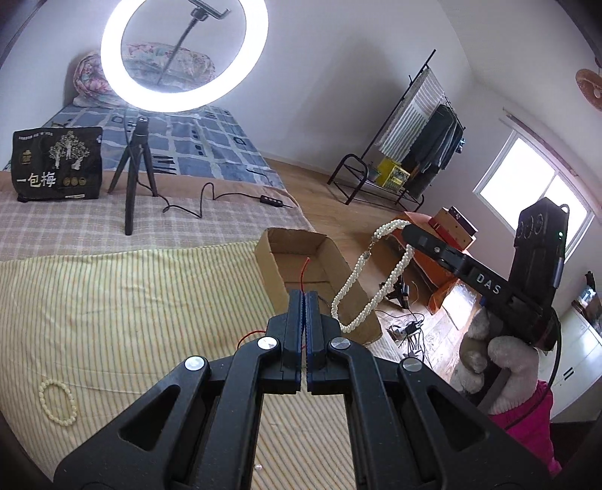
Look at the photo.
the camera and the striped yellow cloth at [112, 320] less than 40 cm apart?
Yes
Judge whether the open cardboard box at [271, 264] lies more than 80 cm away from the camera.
No
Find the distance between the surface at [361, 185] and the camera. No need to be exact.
188 cm
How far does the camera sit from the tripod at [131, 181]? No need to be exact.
31 cm
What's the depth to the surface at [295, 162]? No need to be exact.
207 cm
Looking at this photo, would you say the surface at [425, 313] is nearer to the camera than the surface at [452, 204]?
Yes
